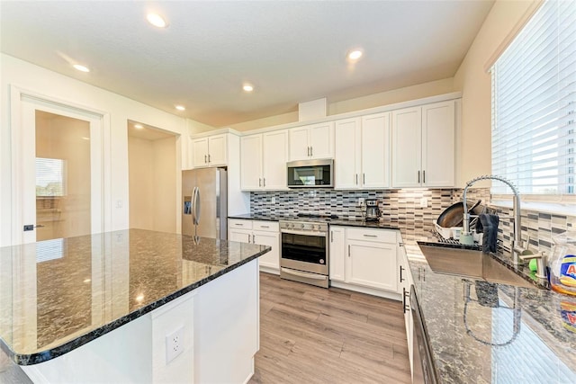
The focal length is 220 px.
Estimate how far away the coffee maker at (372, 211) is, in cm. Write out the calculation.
Edge pixels: (373, 198), (373, 221)
Real size: about 31.5 cm
Apparent size = 221 - 198 = 23 px
Distance from the camera = focal length * real size / apparent size = 220 * 31.5 / 23 = 301.3 cm
